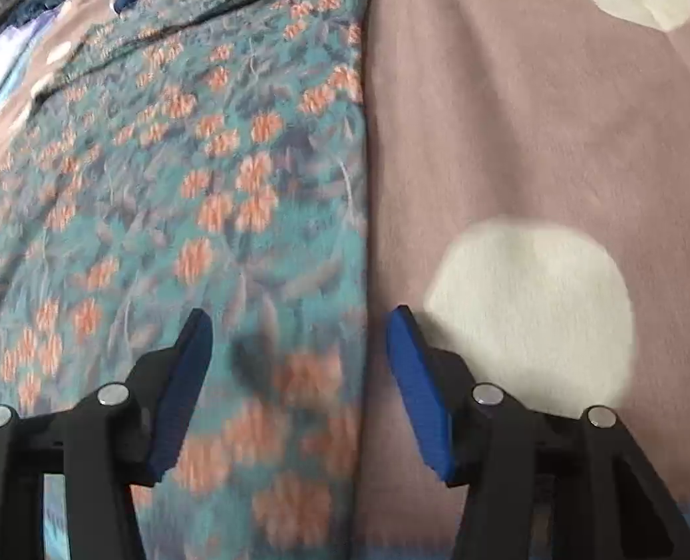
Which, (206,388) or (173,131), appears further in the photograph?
(173,131)

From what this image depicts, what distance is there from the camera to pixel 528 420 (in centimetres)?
7.1

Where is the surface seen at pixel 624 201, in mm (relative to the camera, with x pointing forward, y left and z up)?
(104, -88, 19)

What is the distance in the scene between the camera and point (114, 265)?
0.16m

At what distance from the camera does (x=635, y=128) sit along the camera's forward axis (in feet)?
0.36

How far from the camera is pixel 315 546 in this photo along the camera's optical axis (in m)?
0.09

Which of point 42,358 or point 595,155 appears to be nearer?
point 595,155

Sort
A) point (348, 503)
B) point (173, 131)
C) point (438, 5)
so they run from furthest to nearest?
point (173, 131)
point (438, 5)
point (348, 503)

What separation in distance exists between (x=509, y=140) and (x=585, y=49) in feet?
0.21

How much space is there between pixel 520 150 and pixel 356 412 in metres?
0.10

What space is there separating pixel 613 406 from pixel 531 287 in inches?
1.63

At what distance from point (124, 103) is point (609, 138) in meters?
0.31

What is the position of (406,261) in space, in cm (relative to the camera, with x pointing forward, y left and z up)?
(12.5, -1.9, 0.5)

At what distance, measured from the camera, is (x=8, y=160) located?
0.32 m

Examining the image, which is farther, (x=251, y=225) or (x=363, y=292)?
(x=251, y=225)

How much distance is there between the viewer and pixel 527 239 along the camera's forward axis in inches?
4.44

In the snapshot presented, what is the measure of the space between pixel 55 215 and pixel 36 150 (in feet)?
0.53

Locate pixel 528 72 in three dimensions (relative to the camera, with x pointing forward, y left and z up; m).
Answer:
(0.138, -0.077, 0.079)

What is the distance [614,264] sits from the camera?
0.324 ft

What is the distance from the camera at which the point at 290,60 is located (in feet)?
0.66

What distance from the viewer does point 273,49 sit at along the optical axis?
21.4 centimetres

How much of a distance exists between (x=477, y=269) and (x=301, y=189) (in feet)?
0.24

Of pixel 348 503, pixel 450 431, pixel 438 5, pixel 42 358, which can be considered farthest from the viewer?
pixel 438 5
